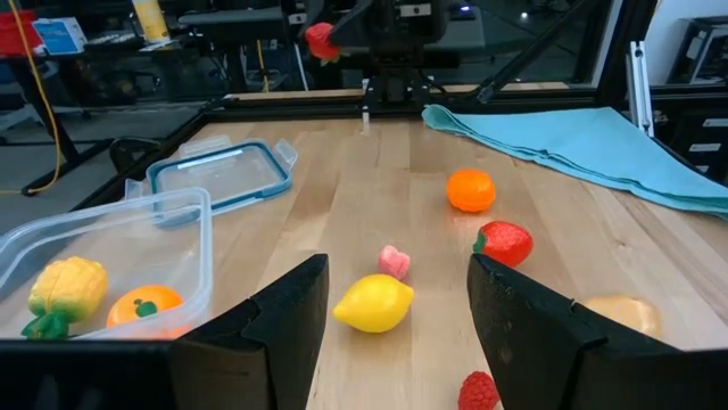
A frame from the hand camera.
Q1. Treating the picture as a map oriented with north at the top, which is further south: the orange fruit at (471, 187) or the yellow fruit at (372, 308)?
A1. the yellow fruit

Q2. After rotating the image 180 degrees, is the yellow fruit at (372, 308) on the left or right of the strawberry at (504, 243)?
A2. right

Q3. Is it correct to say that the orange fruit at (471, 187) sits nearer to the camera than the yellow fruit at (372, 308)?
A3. no

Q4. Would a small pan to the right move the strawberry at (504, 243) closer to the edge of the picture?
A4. no

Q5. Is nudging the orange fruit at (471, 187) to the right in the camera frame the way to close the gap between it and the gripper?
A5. no

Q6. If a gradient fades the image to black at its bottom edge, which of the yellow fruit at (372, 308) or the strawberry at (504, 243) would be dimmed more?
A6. the yellow fruit

